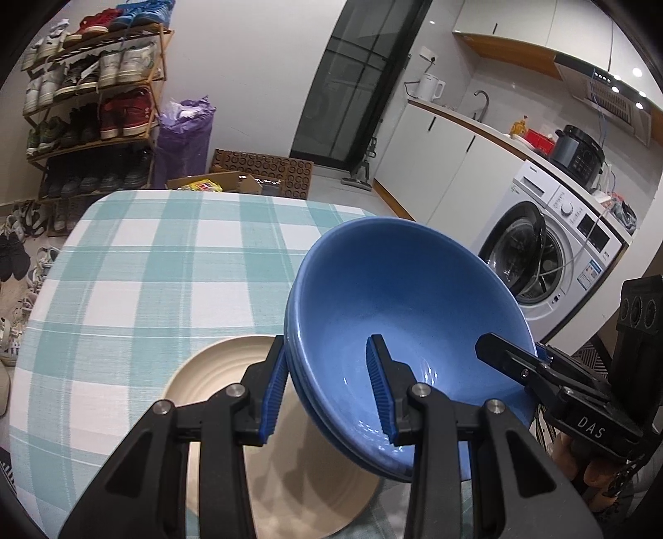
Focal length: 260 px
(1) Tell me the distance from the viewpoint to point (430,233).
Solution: Approx. 7 inches.
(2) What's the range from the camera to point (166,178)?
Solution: Approx. 29 inches.
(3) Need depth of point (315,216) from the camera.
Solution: Approx. 21 inches.
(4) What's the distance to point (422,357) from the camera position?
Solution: Approx. 7 inches.
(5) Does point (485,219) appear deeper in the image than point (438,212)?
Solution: Nope.
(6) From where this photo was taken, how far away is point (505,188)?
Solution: Approx. 41 inches.
